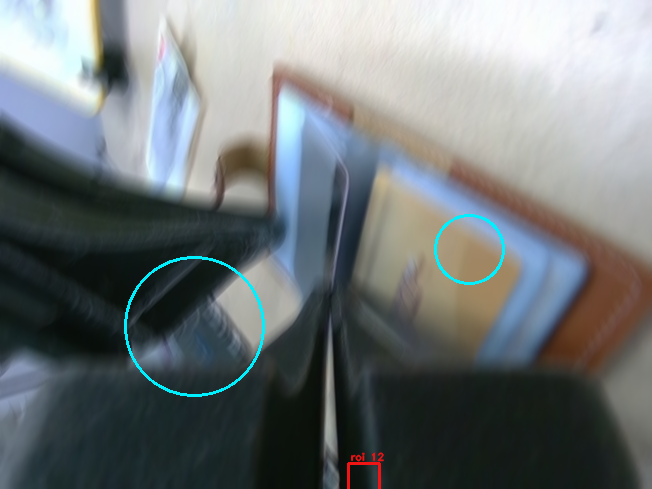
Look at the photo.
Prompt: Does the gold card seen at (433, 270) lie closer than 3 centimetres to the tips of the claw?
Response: No.

